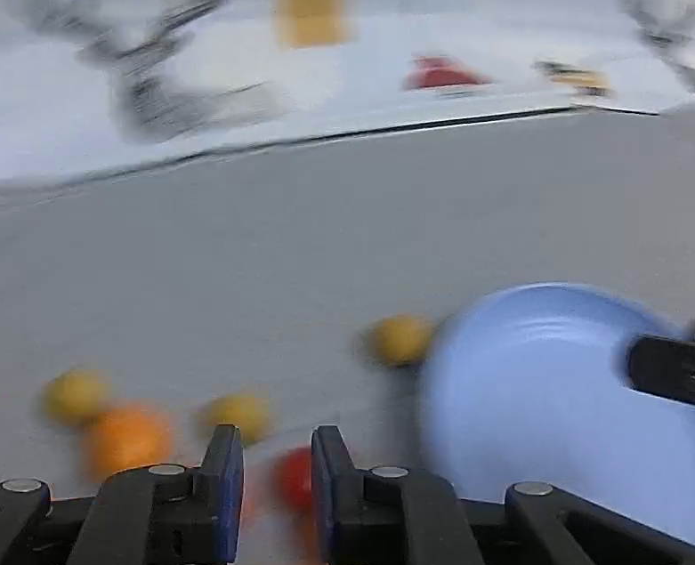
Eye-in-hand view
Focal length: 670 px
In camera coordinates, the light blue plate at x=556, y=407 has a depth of 34.5 centimeters.
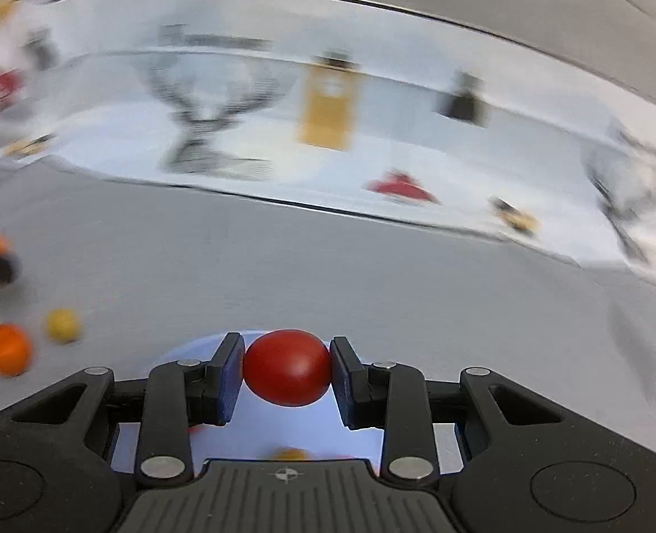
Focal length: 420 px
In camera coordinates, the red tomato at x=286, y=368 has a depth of 12.8 centimeters.
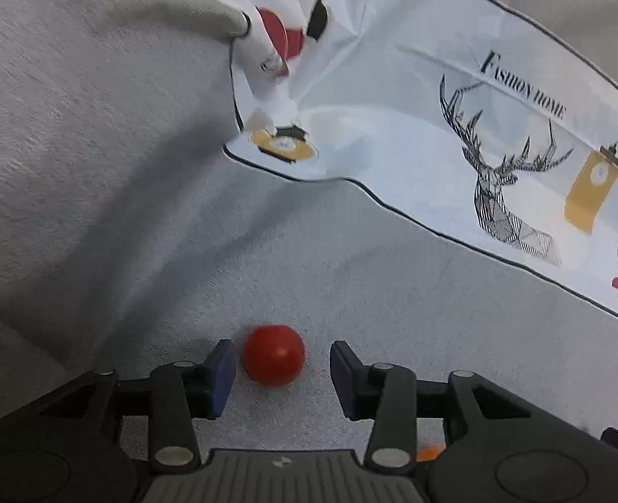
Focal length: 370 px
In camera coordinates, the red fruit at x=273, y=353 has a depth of 17.1 centimeters.
